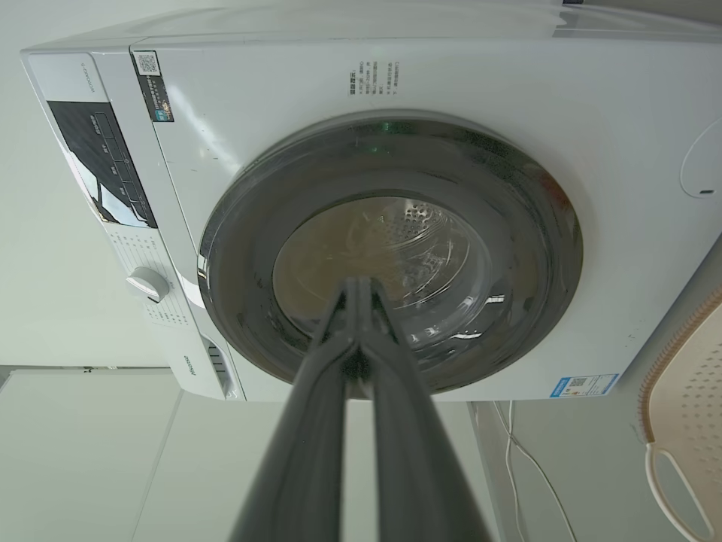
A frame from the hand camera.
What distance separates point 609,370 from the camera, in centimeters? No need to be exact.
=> That's 68 centimeters.
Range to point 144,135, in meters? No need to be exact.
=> It's about 0.39 meters away.
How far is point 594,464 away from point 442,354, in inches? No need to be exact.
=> About 21 inches apart.
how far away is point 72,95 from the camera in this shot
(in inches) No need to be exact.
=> Roughly 14 inches.
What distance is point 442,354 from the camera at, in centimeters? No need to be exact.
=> 62 centimeters, roughly.
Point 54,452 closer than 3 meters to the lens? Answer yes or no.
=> Yes.
